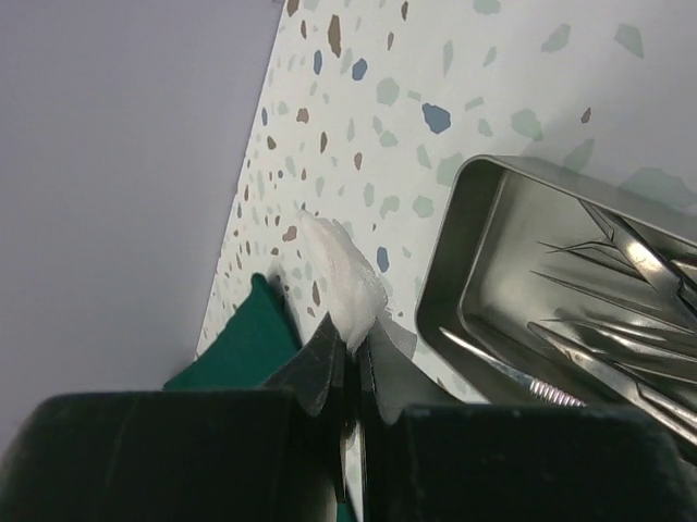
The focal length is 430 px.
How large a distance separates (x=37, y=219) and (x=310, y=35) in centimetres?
29.5

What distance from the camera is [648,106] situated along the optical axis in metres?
0.135

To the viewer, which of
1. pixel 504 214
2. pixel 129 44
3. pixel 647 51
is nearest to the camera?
pixel 647 51

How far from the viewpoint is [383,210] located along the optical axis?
25.5 centimetres

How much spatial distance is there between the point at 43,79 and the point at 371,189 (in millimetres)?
242

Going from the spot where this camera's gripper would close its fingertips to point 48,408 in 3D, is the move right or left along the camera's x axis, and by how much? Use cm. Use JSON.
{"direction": "left", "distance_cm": 2.3}

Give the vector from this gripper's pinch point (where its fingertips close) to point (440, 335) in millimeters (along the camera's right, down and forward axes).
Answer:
(39, 13, 46)

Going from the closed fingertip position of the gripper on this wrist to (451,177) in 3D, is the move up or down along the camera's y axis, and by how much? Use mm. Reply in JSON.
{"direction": "up", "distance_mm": 62}

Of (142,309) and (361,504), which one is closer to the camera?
(361,504)

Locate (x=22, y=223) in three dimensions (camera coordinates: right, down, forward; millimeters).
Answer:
(-300, -40, 379)

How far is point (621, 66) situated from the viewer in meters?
0.140

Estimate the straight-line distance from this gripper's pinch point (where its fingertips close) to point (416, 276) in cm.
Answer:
9.7

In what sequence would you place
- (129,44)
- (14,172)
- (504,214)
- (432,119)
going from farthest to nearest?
(14,172)
(129,44)
(432,119)
(504,214)

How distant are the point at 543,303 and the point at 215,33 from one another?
29.9cm

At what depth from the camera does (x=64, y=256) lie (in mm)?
432

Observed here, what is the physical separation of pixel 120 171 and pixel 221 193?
0.103 m

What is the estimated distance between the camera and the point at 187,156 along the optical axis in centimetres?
39.8

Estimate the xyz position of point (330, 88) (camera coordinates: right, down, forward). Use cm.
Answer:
(-1.8, -11.9, 28.3)

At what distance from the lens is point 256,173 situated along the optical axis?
1.338 feet

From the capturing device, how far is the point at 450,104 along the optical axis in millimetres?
203

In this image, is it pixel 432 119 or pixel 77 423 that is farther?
pixel 432 119

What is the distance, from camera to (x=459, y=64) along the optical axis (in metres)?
0.195

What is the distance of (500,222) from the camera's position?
18.5 centimetres

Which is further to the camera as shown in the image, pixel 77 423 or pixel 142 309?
pixel 142 309

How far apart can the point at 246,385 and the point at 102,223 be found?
0.753 feet

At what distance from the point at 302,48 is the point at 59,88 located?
0.175 m

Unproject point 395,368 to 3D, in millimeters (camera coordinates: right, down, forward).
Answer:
(8, 22, 92)
